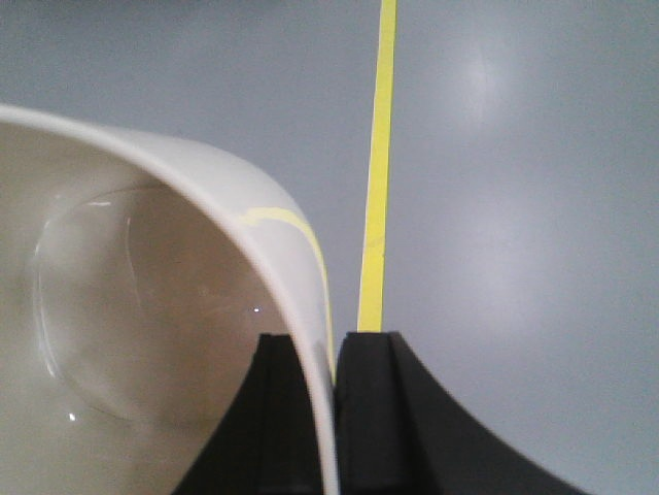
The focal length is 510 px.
| the dull grey floor at pixel column 514, row 258 camera depth | 1.41m |
| closest between the spot at pixel column 469, row 152 and the white bin at pixel column 133, row 309 | the white bin at pixel column 133, row 309 |
| measured depth of the spot at pixel column 617, row 175 | 1.30m |
| the spot at pixel column 62, row 449 to the spot at pixel column 592, row 240 dist | 1.26m |
| camera range to the spot at pixel column 62, row 449 | 0.18m |
| the spot at pixel column 592, row 240 depth estimate | 1.22m |
| lens-to-spot at pixel column 492, row 193 distance | 1.26m |
| the spot at pixel column 602, row 382 camera distance | 1.41m |
